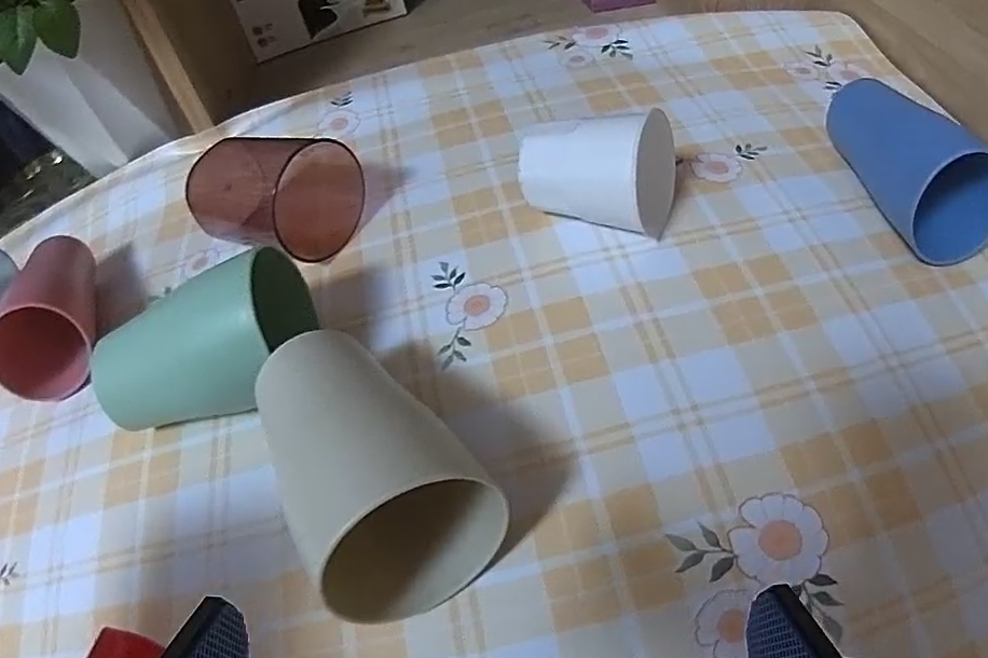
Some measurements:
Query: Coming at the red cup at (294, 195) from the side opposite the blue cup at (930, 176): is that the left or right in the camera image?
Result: Left.
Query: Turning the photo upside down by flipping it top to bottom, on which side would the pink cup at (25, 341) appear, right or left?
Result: Left.
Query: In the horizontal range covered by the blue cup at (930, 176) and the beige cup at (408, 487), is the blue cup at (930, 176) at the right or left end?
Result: Right.
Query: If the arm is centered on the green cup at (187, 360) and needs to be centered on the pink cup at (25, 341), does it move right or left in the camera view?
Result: Left.
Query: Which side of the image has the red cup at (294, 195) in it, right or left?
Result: Left.
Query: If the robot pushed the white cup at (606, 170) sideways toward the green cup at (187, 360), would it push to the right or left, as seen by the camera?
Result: Left.
